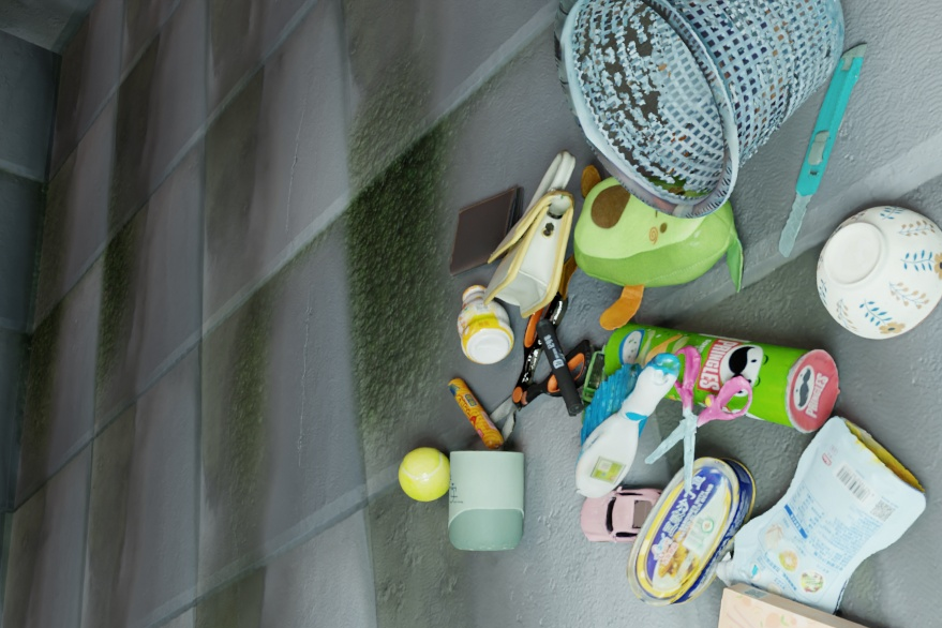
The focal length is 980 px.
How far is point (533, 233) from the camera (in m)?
1.073
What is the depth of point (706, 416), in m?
0.858
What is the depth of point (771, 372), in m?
0.876
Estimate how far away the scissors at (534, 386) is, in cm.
113.2
